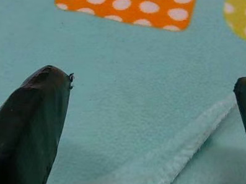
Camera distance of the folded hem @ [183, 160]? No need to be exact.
It's roughly 13 cm from the lens.

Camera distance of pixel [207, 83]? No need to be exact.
It's roughly 18 cm from the lens.

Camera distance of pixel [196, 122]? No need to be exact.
It's roughly 15 cm from the lens.

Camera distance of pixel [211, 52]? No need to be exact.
It's roughly 20 cm from the lens.

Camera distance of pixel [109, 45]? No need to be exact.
It's roughly 20 cm from the lens.

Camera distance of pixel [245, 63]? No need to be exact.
It's roughly 19 cm from the lens.

